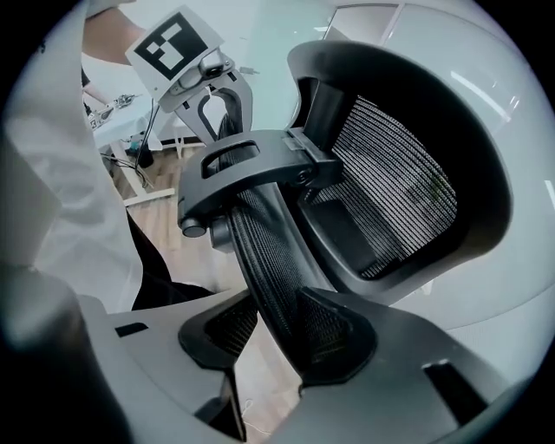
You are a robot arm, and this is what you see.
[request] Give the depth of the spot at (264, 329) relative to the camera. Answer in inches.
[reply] 25.0 in from the camera.
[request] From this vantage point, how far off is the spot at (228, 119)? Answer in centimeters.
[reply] I'd estimate 16.7 cm.
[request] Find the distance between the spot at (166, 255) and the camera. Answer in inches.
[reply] Roughly 27.5 in.
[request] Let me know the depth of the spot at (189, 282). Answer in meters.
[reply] That's 0.677 m.
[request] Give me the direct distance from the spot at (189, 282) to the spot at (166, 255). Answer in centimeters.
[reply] Roughly 24.3 cm in a straight line.
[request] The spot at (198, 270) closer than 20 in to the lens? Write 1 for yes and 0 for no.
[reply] 0
